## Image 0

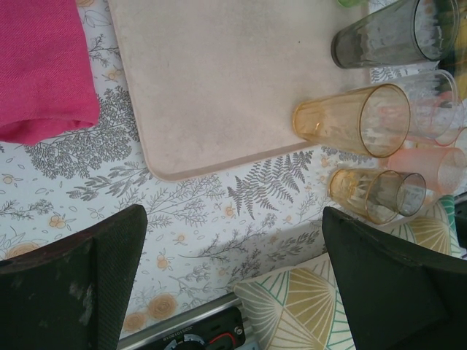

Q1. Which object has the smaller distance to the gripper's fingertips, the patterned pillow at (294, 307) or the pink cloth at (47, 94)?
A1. The pink cloth.

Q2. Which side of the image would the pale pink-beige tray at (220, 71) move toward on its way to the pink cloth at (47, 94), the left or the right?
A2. Left.

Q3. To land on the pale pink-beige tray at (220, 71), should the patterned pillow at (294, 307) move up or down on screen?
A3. Up.

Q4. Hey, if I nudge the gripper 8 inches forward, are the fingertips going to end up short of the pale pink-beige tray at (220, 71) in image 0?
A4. Yes.

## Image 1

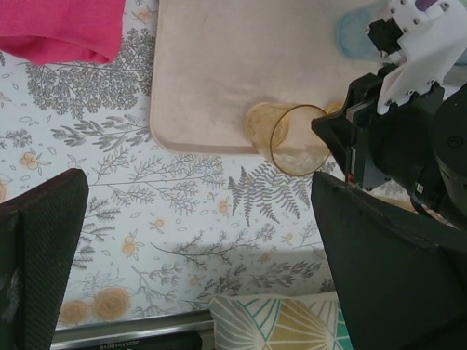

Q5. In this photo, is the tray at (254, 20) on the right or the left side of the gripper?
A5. Right.

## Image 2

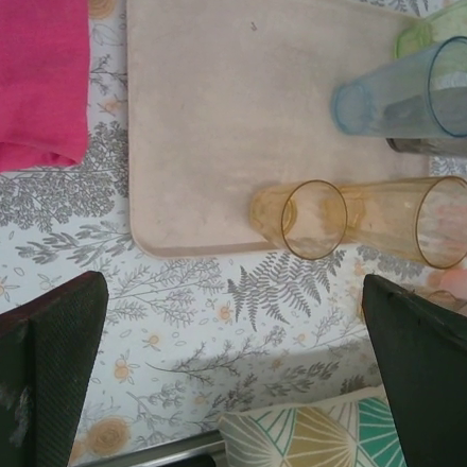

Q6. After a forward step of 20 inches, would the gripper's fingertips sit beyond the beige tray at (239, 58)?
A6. Yes.

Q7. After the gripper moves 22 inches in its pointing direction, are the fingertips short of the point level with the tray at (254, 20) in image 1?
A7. No.

